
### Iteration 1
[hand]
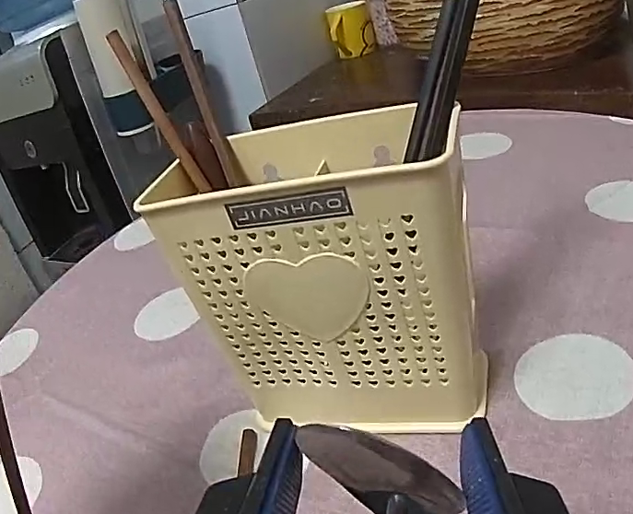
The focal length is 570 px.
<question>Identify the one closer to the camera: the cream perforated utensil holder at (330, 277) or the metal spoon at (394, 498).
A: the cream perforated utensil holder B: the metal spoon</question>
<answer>B</answer>
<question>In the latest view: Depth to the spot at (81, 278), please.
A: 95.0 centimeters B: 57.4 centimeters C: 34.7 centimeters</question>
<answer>B</answer>
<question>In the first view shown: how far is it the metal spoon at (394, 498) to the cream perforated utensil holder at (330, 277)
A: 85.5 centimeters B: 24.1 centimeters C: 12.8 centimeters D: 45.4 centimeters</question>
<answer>C</answer>

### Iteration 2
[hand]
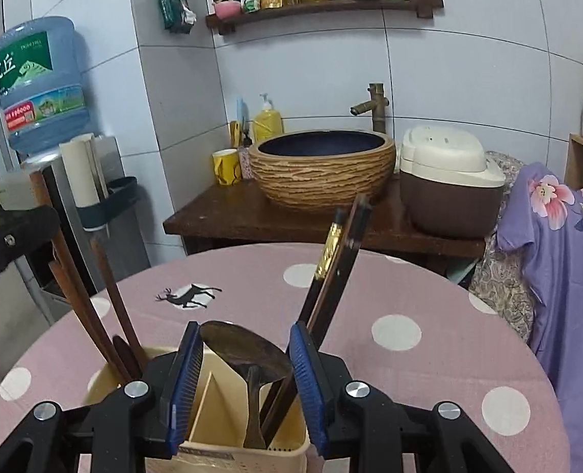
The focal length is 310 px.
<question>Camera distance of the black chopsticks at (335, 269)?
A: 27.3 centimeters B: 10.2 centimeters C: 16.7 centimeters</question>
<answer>C</answer>

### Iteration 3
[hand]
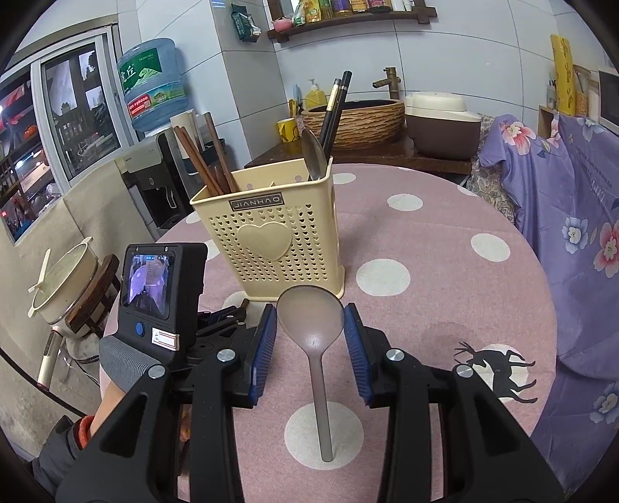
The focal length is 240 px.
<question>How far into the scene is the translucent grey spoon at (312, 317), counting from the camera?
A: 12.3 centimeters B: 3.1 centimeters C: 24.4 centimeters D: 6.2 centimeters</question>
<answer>A</answer>
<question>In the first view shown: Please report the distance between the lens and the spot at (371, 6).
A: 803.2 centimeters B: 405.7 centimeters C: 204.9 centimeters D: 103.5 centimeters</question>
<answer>D</answer>
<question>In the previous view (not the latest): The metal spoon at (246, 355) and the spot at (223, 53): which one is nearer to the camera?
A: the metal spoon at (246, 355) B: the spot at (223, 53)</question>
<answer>A</answer>
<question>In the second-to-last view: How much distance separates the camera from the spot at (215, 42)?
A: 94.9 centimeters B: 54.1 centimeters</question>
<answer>A</answer>
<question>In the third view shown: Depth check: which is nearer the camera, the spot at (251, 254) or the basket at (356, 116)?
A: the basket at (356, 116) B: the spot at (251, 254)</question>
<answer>B</answer>
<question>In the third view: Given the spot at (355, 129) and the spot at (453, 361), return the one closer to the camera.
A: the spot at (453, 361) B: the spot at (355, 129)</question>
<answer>A</answer>
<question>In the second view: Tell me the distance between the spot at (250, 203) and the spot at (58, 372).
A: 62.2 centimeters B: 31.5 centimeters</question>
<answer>A</answer>
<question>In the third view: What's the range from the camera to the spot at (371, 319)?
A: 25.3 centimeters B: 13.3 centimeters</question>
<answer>A</answer>
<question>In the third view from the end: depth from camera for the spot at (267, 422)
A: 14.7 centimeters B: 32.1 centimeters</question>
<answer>B</answer>
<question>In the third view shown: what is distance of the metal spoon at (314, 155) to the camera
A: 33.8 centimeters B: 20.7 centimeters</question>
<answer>B</answer>
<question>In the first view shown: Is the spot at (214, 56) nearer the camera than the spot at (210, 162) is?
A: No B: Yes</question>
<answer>A</answer>
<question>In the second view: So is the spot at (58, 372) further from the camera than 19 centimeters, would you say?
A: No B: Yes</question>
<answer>B</answer>
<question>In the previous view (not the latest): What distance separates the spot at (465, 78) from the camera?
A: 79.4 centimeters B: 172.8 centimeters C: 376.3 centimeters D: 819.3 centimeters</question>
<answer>A</answer>
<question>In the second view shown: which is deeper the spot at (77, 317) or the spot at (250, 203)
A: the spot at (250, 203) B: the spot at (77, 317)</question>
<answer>A</answer>
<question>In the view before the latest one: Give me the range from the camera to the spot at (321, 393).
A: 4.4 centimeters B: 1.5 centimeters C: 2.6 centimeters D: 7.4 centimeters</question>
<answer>D</answer>
